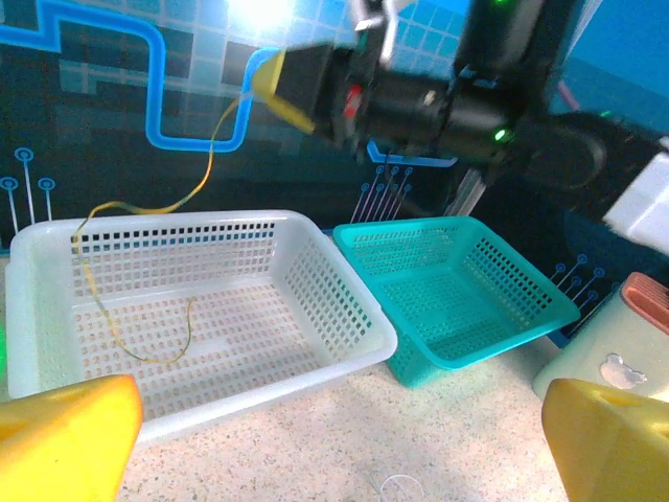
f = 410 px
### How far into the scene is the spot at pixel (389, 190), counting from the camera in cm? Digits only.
81

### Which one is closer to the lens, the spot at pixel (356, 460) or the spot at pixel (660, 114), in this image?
spot at pixel (356, 460)

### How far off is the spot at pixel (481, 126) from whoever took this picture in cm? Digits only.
28

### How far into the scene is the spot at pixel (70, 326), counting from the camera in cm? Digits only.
44

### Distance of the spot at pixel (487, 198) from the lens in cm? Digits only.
90

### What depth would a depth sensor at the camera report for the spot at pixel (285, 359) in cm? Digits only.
51

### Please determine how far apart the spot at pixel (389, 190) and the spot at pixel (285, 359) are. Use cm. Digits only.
43

